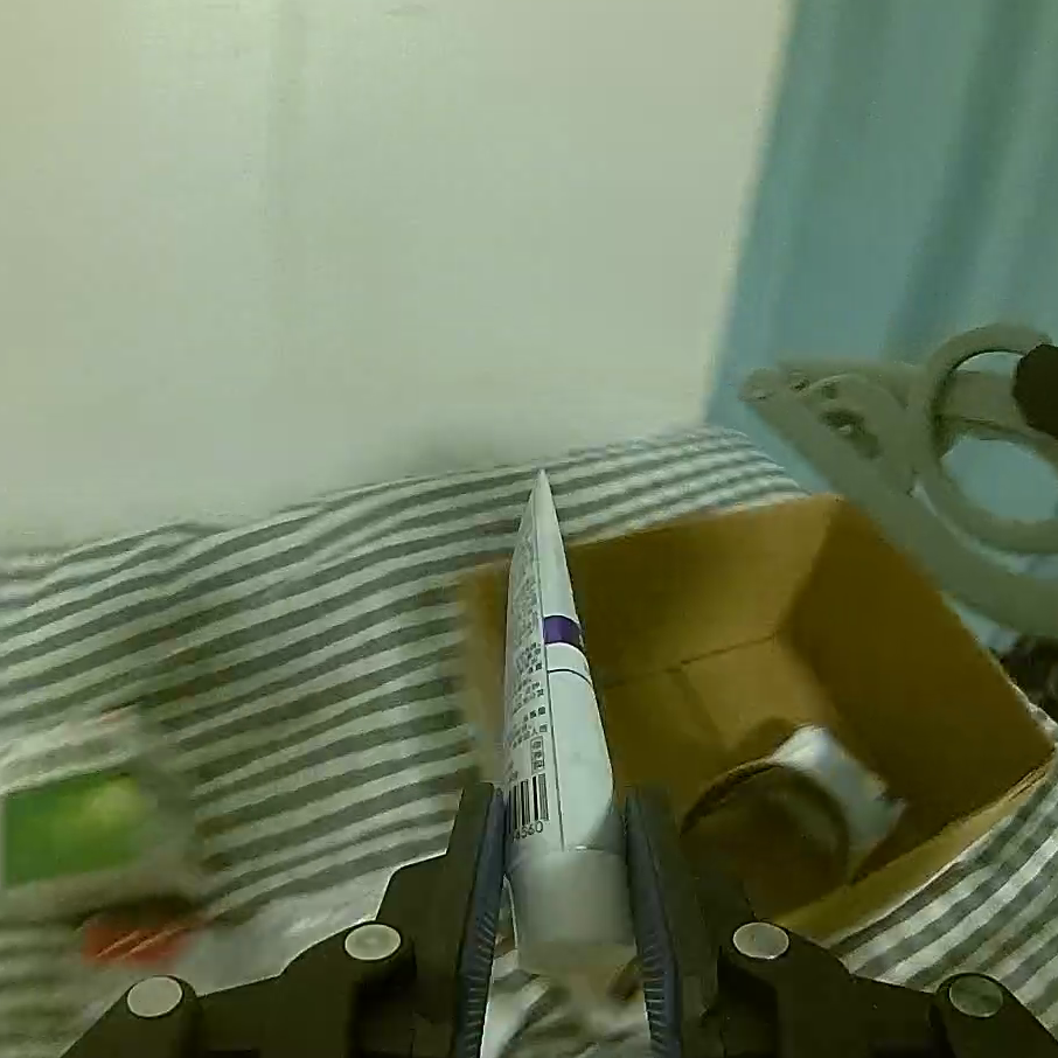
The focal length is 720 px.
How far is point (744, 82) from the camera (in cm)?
38.0
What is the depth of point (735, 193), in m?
0.44
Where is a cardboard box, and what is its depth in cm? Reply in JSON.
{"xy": [733, 628], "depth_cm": 40.6}
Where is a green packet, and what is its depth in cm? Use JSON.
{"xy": [84, 802], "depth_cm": 25.2}
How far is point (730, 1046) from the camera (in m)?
0.06
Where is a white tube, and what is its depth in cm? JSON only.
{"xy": [571, 907], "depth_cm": 10.0}
